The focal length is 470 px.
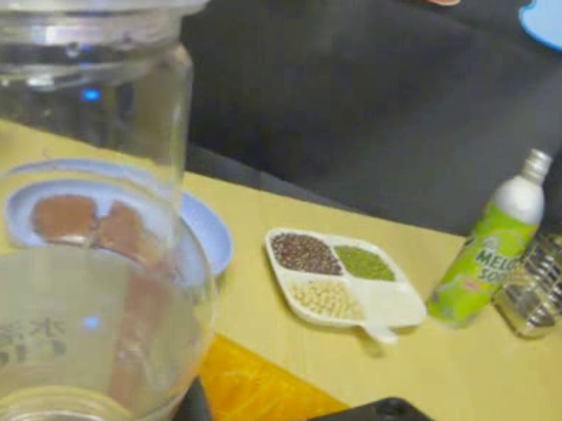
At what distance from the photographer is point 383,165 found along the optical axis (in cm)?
74.1

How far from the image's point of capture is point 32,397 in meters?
0.074

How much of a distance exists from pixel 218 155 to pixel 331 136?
0.601 feet

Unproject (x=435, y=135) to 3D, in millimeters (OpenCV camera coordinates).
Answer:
(254, -118, 713)

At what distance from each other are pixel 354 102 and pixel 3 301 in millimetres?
676

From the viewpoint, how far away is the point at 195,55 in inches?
26.20

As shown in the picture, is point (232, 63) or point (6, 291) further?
point (232, 63)

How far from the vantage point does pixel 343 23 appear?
0.641 meters

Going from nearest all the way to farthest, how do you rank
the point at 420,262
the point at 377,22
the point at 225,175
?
the point at 420,262
the point at 377,22
the point at 225,175

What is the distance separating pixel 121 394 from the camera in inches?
3.24

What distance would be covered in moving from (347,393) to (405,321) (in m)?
0.112

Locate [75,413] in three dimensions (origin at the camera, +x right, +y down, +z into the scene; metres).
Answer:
(-0.034, 0.047, 0.078)

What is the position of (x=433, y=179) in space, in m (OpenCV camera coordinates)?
(0.258, -0.045, 0.747)

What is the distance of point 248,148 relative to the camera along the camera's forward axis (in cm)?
73.4

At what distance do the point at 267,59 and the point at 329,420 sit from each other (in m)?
0.646

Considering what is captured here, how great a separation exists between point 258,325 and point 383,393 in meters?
0.120

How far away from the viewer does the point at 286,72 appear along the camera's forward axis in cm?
67.6

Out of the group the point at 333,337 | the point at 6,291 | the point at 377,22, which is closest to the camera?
the point at 6,291

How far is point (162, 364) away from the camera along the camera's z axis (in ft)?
0.284

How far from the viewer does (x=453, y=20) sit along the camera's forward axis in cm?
63.3

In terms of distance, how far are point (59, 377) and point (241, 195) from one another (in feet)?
1.592

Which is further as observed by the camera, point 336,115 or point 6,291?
point 336,115
